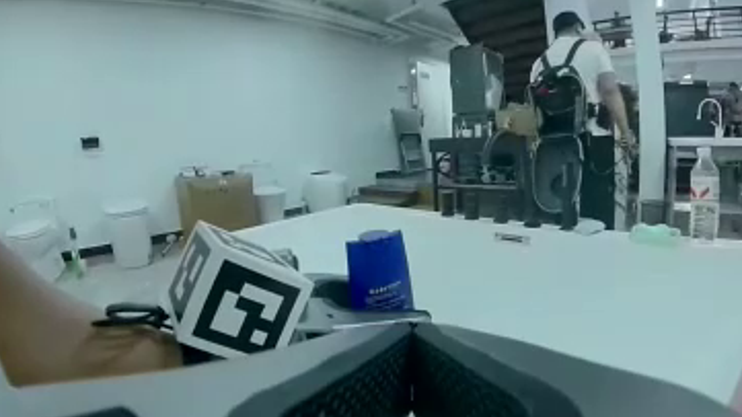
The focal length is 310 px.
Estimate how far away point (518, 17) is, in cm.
362.1
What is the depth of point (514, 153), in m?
2.661
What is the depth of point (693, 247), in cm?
56.9
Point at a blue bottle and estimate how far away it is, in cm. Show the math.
Location: (375, 270)
Edge pixels: (349, 273), (408, 270)
Apparent span = √((408 - 349)² + (273 - 270)²) = 59 px
Actual span ≈ 5.2 cm
Depth = focal length × actual span / apparent span = 310 × 5.2 / 59 = 27.3 cm
